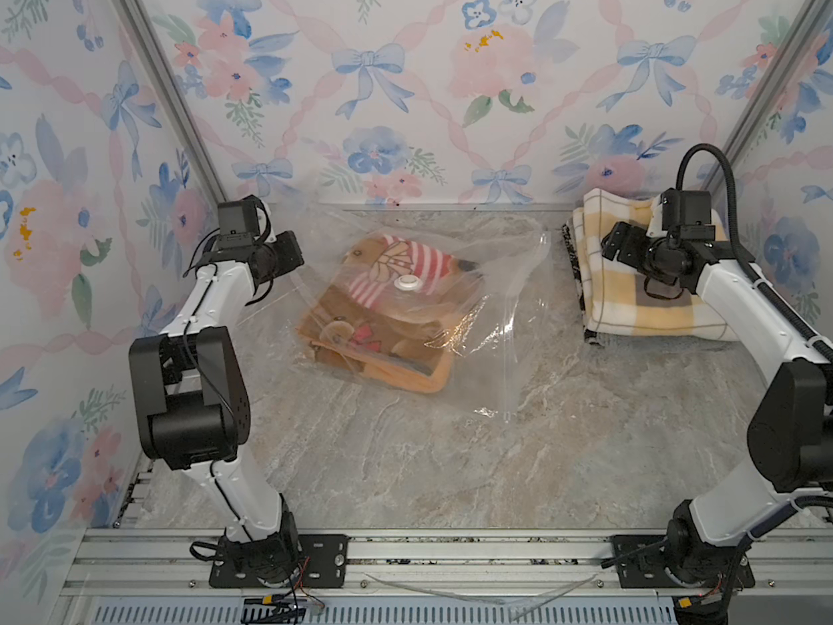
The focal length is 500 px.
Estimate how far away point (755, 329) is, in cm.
54.5
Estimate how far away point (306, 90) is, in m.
1.03
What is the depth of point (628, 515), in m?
0.81
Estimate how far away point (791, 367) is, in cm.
47.0
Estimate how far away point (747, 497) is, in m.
0.56
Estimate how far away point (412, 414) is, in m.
0.91
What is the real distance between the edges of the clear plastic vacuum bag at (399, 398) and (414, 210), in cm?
48.7
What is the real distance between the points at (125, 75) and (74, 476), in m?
0.68
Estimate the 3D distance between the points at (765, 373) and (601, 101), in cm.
69.7
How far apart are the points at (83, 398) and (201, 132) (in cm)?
59.1
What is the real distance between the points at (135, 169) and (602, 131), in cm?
95.3
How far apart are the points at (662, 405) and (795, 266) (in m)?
0.38
